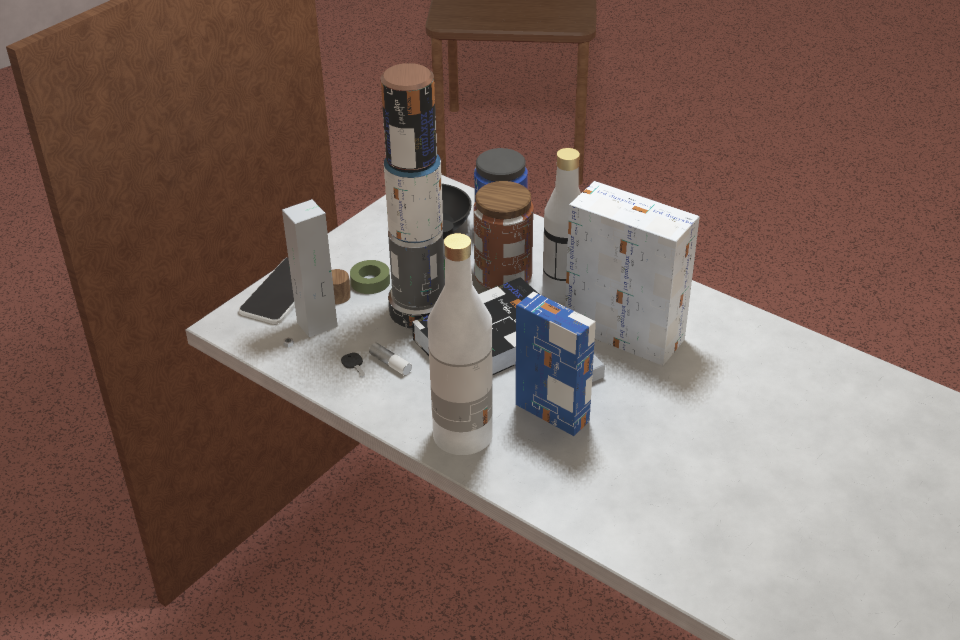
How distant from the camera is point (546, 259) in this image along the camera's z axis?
1.769m

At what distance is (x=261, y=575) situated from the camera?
2.428 meters

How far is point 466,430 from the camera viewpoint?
1539mm

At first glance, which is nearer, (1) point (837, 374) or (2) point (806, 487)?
(2) point (806, 487)

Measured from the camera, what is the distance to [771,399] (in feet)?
5.374

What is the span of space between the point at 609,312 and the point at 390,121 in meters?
0.394

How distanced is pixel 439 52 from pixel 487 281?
1.582m

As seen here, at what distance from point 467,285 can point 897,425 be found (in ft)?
1.959

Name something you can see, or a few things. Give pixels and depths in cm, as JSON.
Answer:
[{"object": "can", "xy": [417, 271], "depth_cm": 169.4}, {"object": "phone", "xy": [271, 297], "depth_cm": 180.4}]

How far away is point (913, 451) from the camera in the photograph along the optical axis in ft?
5.124

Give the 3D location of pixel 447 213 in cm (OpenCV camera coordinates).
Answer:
(-5.1, -16.7, 197.0)

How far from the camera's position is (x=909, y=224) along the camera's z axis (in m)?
3.312

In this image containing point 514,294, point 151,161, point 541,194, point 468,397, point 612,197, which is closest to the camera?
point 468,397

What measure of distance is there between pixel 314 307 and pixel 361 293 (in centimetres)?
11.8

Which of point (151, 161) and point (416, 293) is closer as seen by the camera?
point (416, 293)

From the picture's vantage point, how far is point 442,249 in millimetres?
1707

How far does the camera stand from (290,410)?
8.038 ft

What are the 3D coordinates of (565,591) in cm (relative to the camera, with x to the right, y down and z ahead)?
(16.3, 51.7, 238.9)
